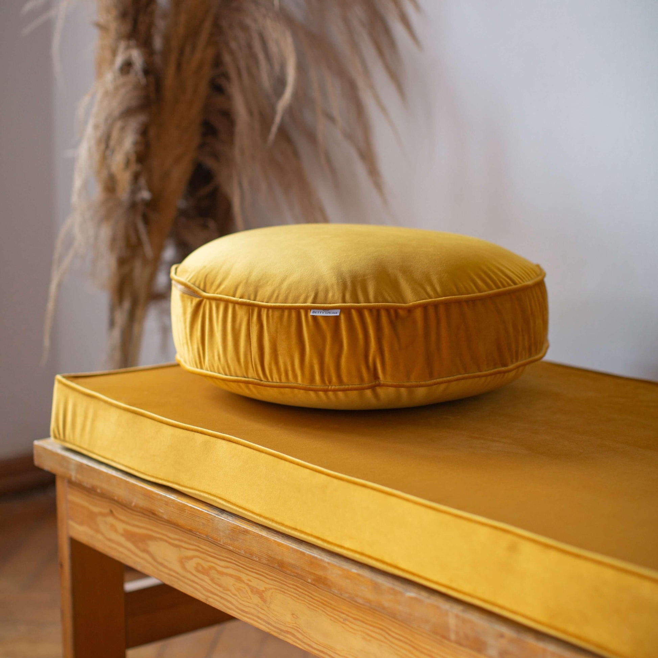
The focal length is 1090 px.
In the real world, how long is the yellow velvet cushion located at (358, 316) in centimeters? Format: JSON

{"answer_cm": 40.0}

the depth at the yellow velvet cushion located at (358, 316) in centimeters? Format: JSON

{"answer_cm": 112.5}

